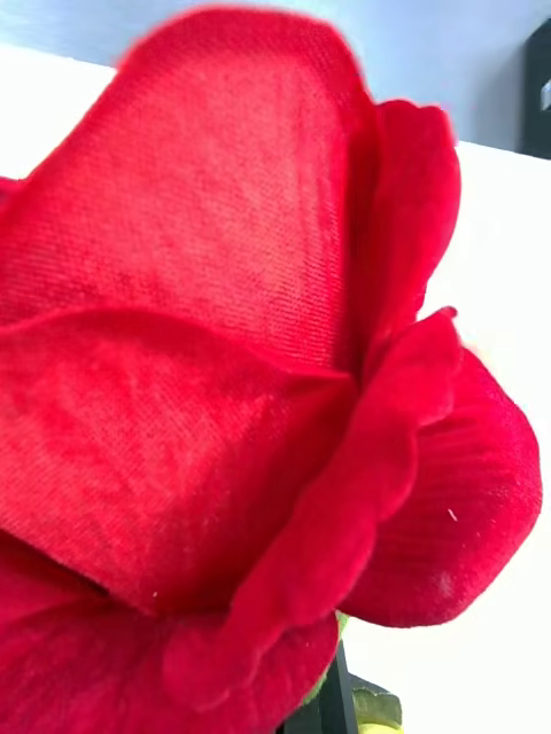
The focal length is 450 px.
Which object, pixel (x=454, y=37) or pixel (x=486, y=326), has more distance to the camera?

Pixel (x=454, y=37).

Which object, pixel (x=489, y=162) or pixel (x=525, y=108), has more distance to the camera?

Pixel (x=525, y=108).

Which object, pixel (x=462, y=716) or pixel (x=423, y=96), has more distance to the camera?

Pixel (x=423, y=96).

